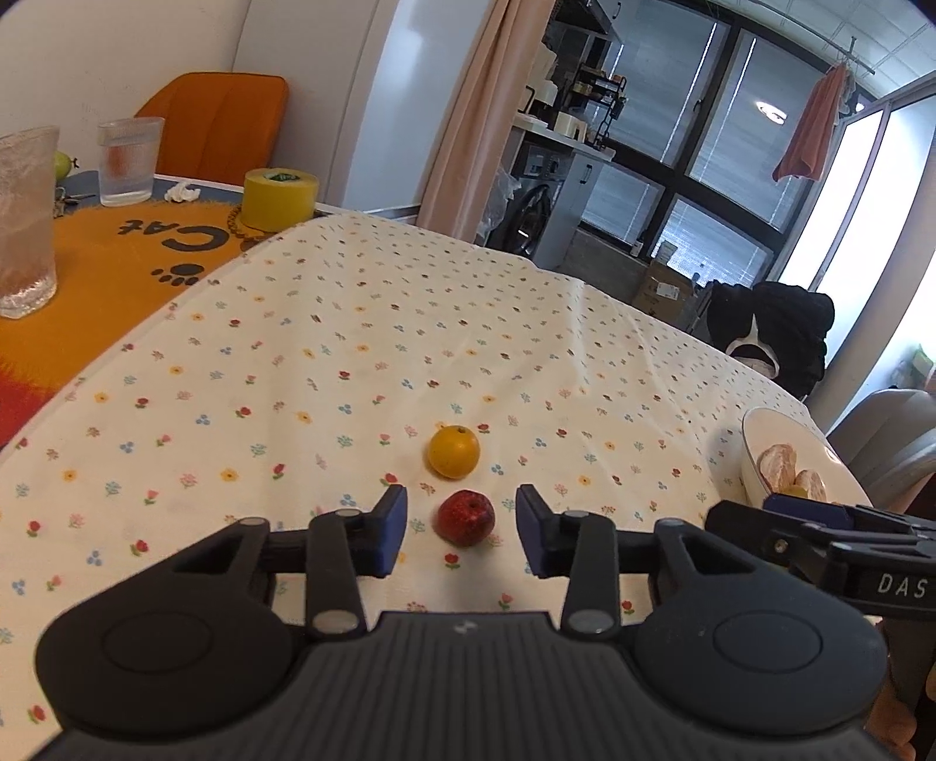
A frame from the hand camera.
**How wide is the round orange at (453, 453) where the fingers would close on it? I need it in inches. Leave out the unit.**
1.0

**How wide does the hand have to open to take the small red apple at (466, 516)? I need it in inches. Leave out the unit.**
1.0

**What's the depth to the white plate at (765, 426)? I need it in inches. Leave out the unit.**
12.4

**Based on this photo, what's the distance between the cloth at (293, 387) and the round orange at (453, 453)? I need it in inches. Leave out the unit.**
3.4

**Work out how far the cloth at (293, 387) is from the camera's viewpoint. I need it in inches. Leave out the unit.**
8.1

